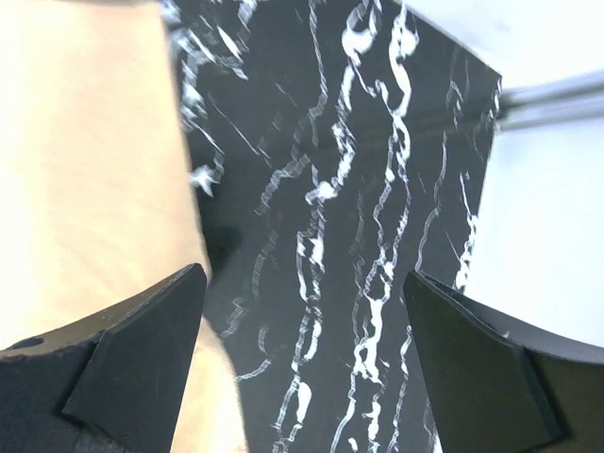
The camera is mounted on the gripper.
3D distance between the point at [492, 313] and the point at [348, 375] ... 0.189 m
depth to the point at [10, 307] ... 0.161 m
the point at [492, 313] camera depth ... 0.097 m
